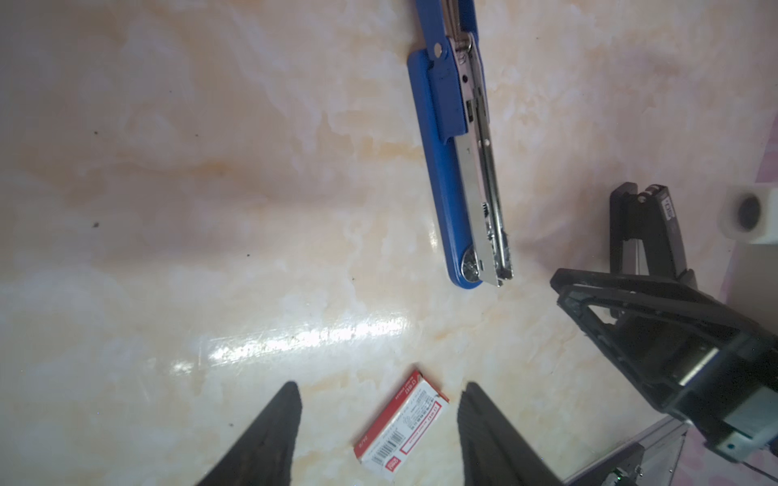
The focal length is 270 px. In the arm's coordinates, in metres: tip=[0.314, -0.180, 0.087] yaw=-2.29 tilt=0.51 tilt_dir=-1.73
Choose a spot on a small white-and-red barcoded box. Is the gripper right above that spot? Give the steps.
Small white-and-red barcoded box: at (402, 424)
Spot straight below the gripper: (319, 306)
Offset right in the picture ~ 0.053 m
Offset up in the picture ~ -0.093 m
Picture right, in the arm's axes = (cos(yaw), sin(yaw)) = (cos(-2.29), sin(-2.29)) = (-0.659, -0.752)
Picture up, in the arm's axes = (-sin(yaw), cos(yaw)) = (0.752, -0.659)
Move = offset right * picture right + offset up * picture up = 0.053 * (-0.659, -0.752) + (-0.093) * (0.752, -0.659) = (-0.105, 0.021) m
Target = tip + move = (0.314, -0.180) + (-0.105, 0.021) = (0.209, -0.159) m
Distance to move = sqrt((-0.105)**2 + 0.021**2) = 0.107 m
Lined up (within 0.02 m)? 0.107 >= 0.02, so no
